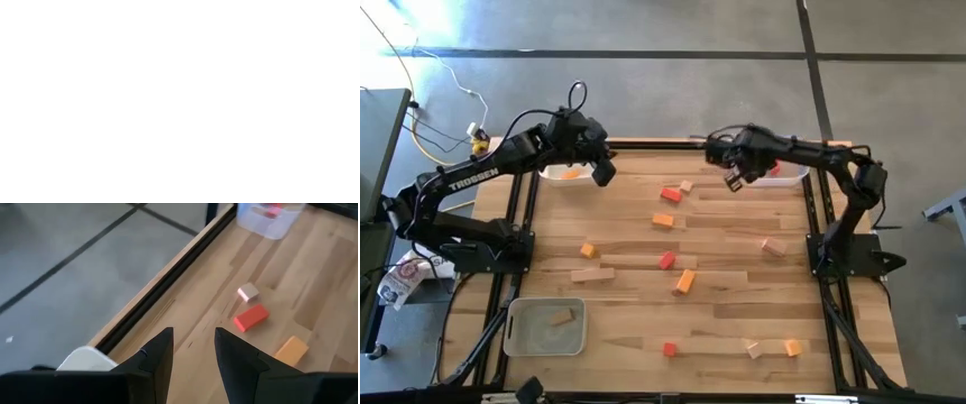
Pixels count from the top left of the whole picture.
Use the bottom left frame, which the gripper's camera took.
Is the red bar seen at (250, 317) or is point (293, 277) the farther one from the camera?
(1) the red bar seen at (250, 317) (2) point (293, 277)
(2)

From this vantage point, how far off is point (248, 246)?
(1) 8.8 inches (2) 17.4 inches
(2)

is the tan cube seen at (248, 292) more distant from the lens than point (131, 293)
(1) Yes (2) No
(2)

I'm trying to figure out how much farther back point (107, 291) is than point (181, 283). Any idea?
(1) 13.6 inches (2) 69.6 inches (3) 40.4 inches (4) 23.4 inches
(3)

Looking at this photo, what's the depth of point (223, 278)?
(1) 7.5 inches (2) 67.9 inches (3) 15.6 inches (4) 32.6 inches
(3)

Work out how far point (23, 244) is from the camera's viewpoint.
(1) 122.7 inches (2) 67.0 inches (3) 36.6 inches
(2)

